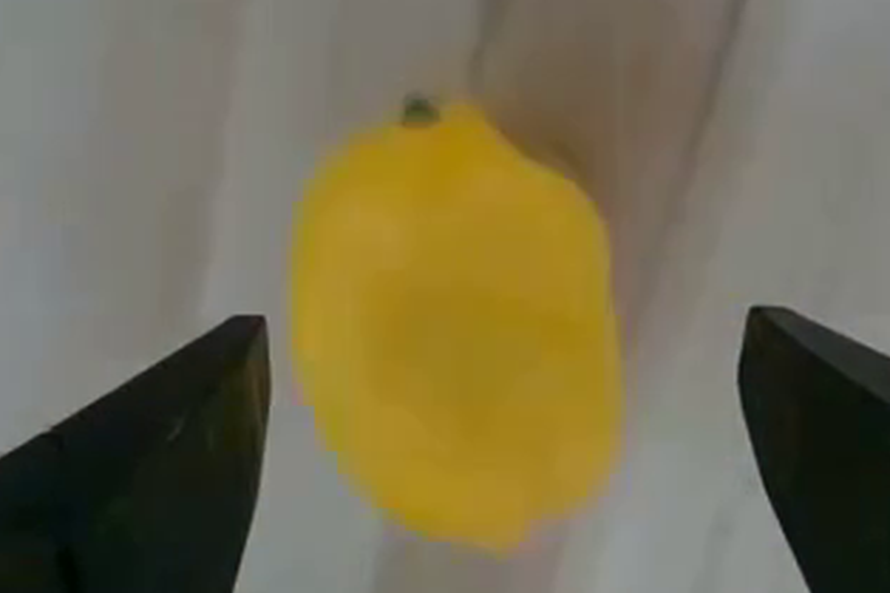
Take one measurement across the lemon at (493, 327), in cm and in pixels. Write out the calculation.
Real span ≈ 4.9 cm
Edges: (290, 327), (619, 327)
Span in pixels = 619 - 290 = 329 px
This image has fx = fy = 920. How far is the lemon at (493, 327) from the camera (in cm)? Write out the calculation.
Distance from the camera = focal length × real span / span in pixels = 920 × 4.9 / 329 = 13.7 cm
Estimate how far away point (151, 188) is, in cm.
17.1
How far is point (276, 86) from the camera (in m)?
0.160
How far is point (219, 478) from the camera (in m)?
0.086
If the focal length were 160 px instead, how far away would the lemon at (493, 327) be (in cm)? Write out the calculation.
Distance from the camera = focal length × real span / span in pixels = 160 × 4.9 / 329 = 2.4 cm
